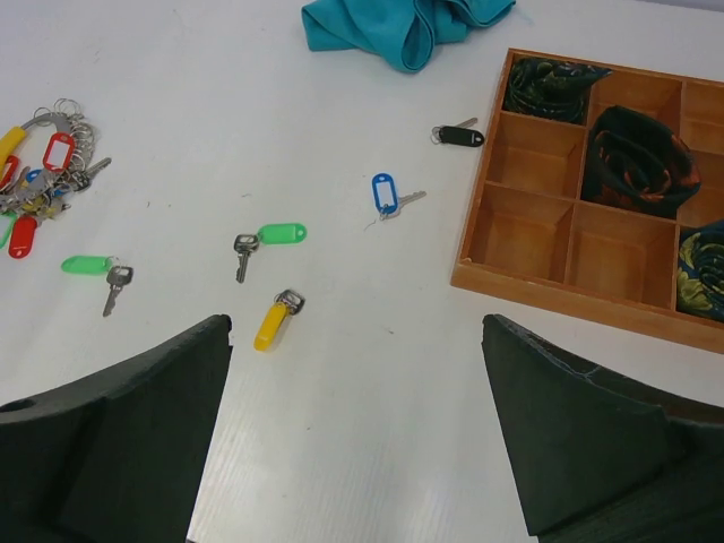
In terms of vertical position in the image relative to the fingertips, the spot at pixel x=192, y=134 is further up.
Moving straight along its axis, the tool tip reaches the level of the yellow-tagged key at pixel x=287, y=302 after 0.157 meters.
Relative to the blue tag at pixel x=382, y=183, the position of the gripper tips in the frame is lower.
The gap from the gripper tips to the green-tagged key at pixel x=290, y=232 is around 0.302 meters.
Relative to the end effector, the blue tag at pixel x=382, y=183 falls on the right.
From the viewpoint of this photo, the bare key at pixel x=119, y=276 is 0.431 meters away.
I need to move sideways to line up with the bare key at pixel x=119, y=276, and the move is 0.236 meters left.
